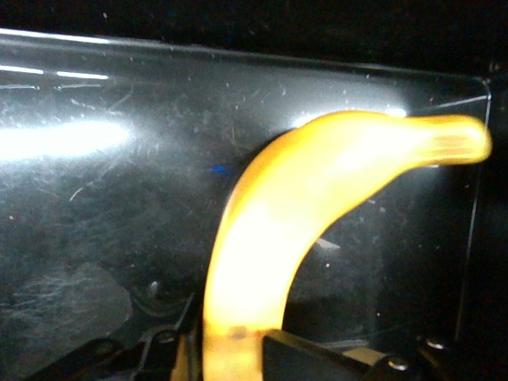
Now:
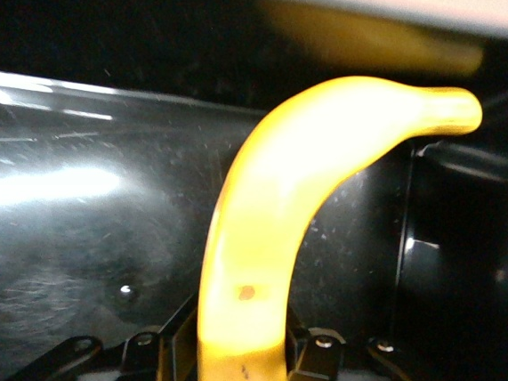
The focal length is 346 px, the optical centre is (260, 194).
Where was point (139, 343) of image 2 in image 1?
on the gripper
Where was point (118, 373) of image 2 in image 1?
on the gripper
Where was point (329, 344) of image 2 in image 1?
on the gripper
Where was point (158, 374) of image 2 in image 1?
on the gripper
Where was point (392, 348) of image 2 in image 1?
on the gripper
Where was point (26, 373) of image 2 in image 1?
on the gripper
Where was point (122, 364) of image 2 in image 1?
on the gripper
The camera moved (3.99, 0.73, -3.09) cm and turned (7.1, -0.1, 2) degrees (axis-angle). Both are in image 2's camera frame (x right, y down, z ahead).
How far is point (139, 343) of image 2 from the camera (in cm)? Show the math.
In image 1: it moves with the camera, so can't triangulate
Depth by eye ~ 11.6 cm
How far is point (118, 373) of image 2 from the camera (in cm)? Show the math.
In image 1: it moves with the camera, so can't triangulate
Depth by eye ~ 9.6 cm
